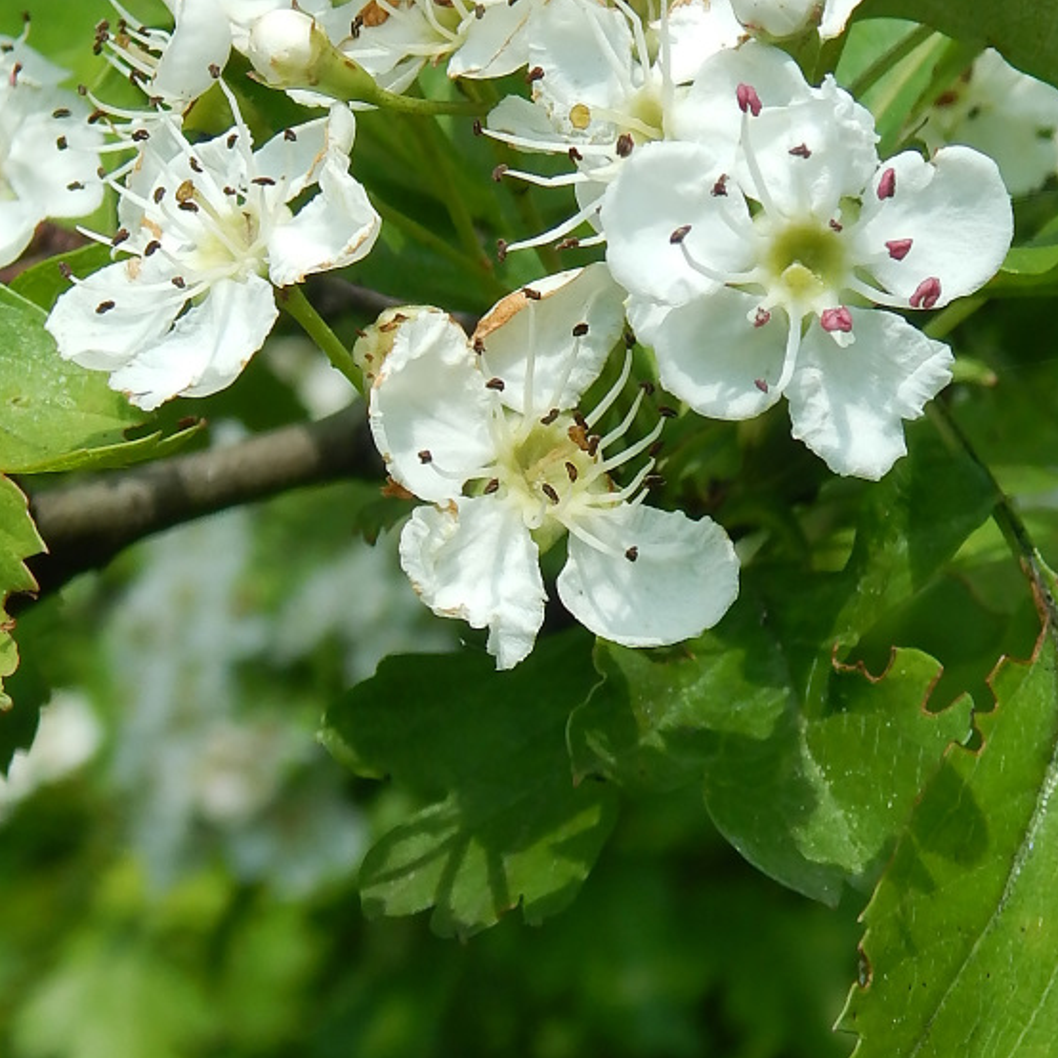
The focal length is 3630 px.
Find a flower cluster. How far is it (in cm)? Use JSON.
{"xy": [596, 29], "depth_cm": 14.9}
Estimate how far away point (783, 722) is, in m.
0.15
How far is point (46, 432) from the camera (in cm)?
15.1
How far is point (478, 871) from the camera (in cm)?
15.5
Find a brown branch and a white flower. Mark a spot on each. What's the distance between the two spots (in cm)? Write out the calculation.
Brown branch: at (62, 528), depth ≈ 16.2 cm
White flower: at (803, 262), depth ≈ 14.5 cm
Difference across the image ≈ 3.4 cm
Depth difference = 16.2 - 14.5 = 1.7 cm
Straight-line distance = sqrt(difference across the image^2 + depth difference^2) = sqrt(3.4^2 + 1.7^2) = 3.8 cm
